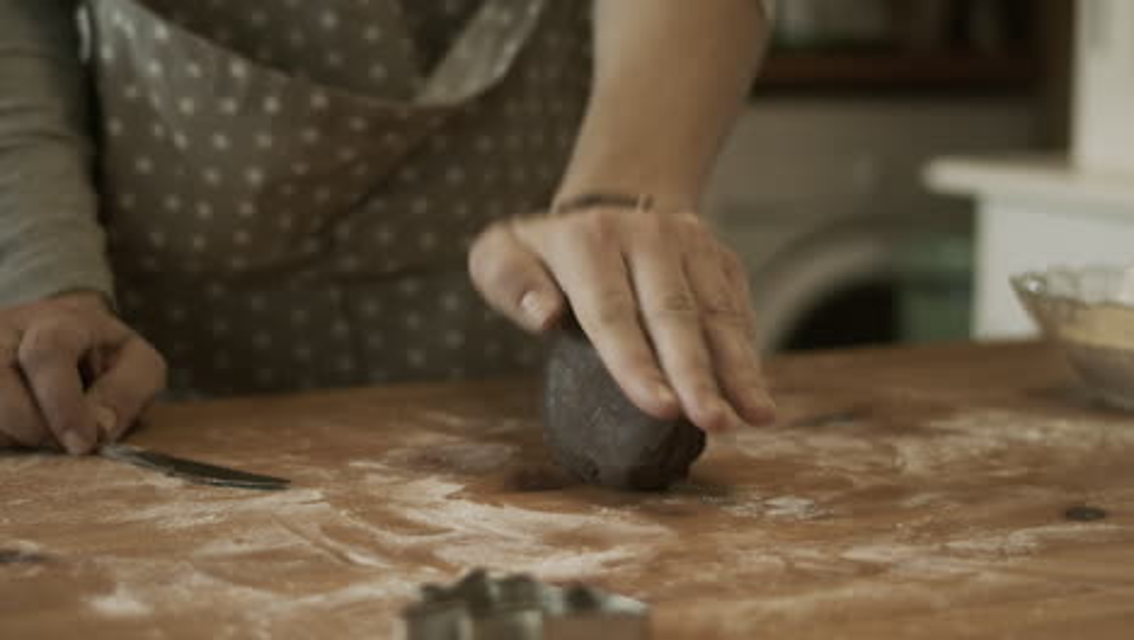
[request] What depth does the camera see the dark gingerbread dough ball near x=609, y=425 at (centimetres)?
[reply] The camera is 108.8 centimetres from the dark gingerbread dough ball near x=609, y=425.
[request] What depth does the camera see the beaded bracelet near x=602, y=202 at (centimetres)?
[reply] The camera is 118.8 centimetres from the beaded bracelet near x=602, y=202.
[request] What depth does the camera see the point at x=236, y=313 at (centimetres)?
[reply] The camera is 146.2 centimetres from the point at x=236, y=313.
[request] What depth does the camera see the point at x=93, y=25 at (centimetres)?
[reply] The camera is 143.4 centimetres from the point at x=93, y=25.
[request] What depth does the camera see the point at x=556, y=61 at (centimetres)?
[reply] The camera is 150.7 centimetres from the point at x=556, y=61.
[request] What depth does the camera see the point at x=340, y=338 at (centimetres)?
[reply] The camera is 147.8 centimetres from the point at x=340, y=338.
